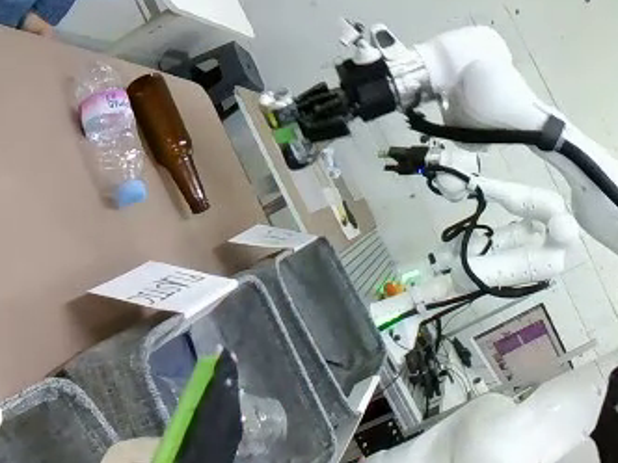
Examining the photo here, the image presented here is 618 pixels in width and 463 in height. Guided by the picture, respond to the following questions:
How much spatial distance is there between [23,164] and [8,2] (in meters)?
0.206

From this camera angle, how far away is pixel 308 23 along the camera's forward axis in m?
3.640

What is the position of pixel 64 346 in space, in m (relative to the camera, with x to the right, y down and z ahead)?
(-0.206, 0.095, 0.533)

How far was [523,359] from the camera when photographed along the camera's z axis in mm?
2991

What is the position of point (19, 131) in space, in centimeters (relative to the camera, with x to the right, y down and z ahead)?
(-28.9, -9.9, 62.3)

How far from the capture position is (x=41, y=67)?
0.715 meters

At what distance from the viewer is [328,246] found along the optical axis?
3.451 feet

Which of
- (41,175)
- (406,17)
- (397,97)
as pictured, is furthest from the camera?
(406,17)

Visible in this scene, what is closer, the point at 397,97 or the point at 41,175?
the point at 41,175

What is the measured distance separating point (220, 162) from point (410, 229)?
8.470ft

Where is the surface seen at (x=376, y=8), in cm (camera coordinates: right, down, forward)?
(35.5, -123.1, 354.8)

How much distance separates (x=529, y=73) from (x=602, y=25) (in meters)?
0.496

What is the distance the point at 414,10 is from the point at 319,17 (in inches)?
20.85

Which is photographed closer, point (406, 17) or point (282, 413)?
point (282, 413)

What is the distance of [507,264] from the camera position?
2072 mm

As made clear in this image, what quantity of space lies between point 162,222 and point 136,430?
15.14 inches

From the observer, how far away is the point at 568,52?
332.8 centimetres

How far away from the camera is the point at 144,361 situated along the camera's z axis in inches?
18.38

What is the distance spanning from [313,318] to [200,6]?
2.942ft

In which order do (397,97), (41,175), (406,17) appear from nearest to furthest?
1. (41,175)
2. (397,97)
3. (406,17)

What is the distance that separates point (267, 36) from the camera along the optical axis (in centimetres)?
370.3

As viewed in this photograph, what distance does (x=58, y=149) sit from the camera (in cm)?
67.3

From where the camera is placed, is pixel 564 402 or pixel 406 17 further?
pixel 406 17
